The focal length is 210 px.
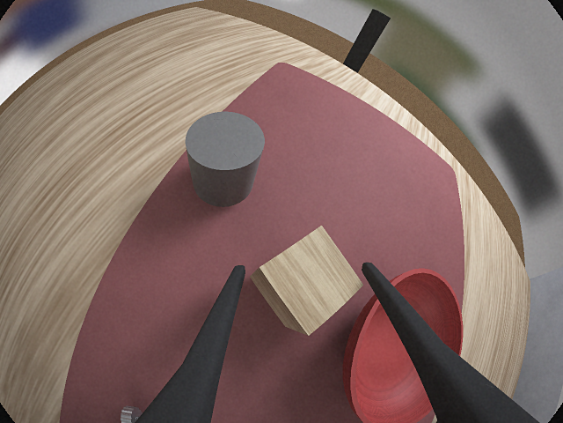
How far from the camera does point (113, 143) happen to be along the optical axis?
0.421 feet

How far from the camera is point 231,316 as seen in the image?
2.75 inches

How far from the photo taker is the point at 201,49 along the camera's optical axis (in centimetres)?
20.7

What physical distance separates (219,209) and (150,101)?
0.133 m

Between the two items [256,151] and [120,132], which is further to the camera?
[120,132]

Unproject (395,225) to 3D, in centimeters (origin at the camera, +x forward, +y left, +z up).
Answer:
(16.3, -9.8, -1.2)

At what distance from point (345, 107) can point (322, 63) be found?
0.376 ft

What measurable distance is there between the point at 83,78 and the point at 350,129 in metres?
0.340

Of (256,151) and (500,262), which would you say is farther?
(500,262)

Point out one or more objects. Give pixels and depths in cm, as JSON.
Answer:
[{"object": "bowl", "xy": [387, 357], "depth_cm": 11.2}, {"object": "cube", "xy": [307, 282], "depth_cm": 8.8}, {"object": "cylinder", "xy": [223, 157], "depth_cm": 9.7}]

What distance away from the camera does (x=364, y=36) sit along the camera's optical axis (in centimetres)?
132.2

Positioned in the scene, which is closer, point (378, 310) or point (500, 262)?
point (378, 310)

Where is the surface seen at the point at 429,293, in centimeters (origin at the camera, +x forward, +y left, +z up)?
(12.2, -11.0, -6.0)

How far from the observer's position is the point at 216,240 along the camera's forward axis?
12.2cm

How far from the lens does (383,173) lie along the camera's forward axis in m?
0.185

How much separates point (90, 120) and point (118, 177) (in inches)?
3.54

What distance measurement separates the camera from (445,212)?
0.638ft

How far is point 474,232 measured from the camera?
0.207 m
